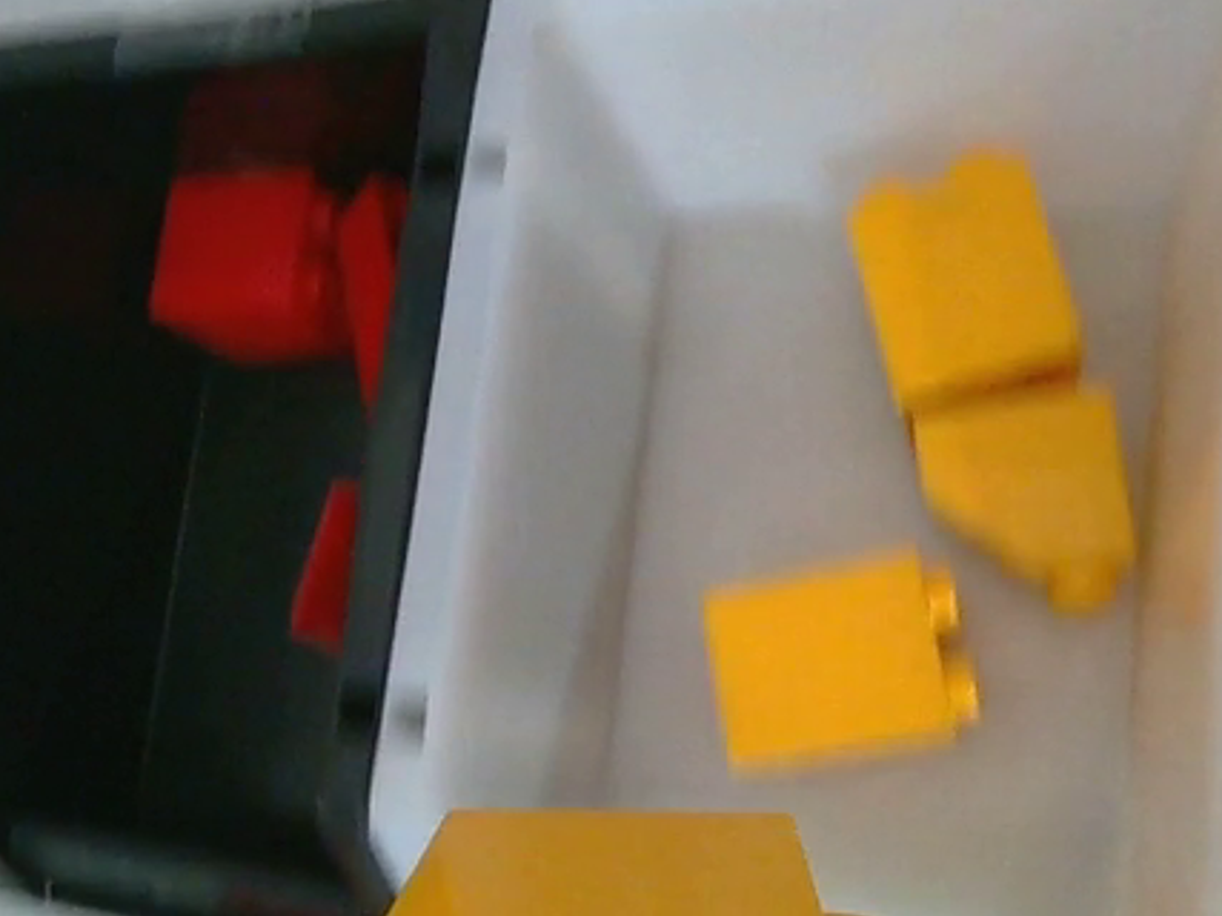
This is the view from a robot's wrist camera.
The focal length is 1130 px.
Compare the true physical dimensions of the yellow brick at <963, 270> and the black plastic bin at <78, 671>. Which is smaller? the yellow brick
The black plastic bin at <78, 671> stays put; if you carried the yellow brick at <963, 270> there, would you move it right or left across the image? left
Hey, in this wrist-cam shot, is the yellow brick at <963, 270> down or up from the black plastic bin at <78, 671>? up
